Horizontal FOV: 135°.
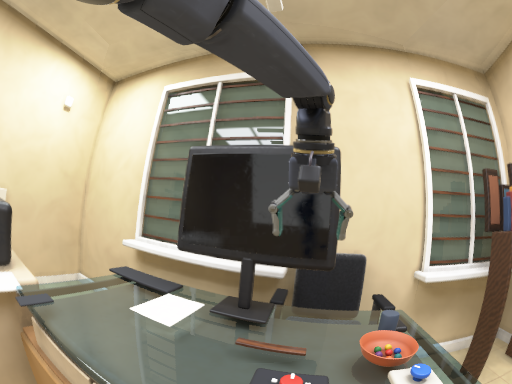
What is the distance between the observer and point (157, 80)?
2.297 m

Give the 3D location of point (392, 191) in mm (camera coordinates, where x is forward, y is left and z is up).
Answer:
(1476, -1070, 4)

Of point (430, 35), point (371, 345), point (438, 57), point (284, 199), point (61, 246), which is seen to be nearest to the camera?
point (284, 199)

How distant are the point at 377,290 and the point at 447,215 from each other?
2.798ft

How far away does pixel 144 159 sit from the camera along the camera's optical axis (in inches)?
83.07

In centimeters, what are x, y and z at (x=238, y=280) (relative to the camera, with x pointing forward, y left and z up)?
(166.3, 14.2, -71.8)

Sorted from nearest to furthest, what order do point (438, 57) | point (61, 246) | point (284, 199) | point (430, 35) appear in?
point (284, 199)
point (430, 35)
point (438, 57)
point (61, 246)

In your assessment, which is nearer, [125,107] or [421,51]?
[421,51]

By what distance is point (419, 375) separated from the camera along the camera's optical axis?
0.263 metres

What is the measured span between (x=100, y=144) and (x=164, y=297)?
256.4 centimetres

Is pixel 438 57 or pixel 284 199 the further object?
pixel 438 57

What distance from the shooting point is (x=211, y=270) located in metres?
1.732

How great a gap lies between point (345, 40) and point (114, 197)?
9.995 feet

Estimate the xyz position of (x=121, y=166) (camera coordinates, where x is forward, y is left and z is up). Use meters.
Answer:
(2.197, 1.571, 0.298)

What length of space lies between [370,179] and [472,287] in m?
1.477

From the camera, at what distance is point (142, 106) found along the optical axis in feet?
7.467

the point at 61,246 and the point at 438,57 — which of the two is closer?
the point at 438,57

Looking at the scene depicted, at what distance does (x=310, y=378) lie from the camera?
359 mm

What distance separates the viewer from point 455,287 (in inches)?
46.25

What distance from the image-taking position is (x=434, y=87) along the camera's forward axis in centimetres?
140.4

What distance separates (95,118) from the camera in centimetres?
237.0

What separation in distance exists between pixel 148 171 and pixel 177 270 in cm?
101.4

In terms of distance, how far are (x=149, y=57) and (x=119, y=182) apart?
1.598 metres
